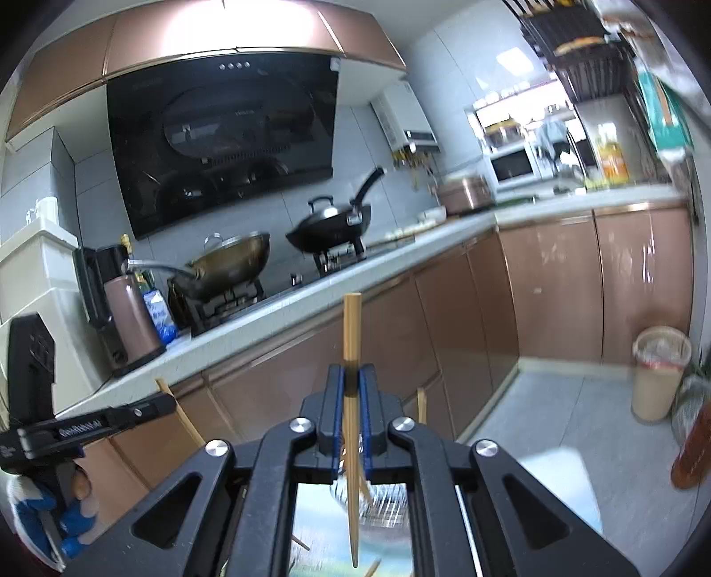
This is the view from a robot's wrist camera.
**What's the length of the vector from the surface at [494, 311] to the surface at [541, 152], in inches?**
A straight line from the surface at [494, 311] to the surface at [541, 152] would be 30.6 inches long.

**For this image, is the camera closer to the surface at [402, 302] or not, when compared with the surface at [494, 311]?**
Yep

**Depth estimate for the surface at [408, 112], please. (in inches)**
The surface at [408, 112] appears at a camera distance of 51.9 inches.

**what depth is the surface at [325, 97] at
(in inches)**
From the viewpoint of this photo, the surface at [325, 97] is 33.1 inches away.

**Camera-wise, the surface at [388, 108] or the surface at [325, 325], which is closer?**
When the surface at [388, 108] and the surface at [325, 325] are compared by distance to the camera, the closer is the surface at [325, 325].

